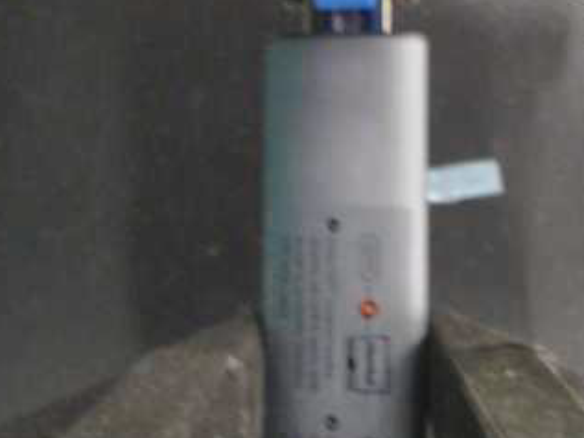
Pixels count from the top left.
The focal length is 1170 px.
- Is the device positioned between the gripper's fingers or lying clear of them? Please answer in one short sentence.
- The device is positioned between the gripper's fingers.
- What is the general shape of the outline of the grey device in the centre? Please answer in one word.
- Rectangular
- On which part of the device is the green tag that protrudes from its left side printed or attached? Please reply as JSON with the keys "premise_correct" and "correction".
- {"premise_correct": false, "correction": "The protruding tag is pale bluish white and extends from the right side of the device, not the left."}
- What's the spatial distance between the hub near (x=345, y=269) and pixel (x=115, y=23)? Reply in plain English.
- 118 millimetres or so.
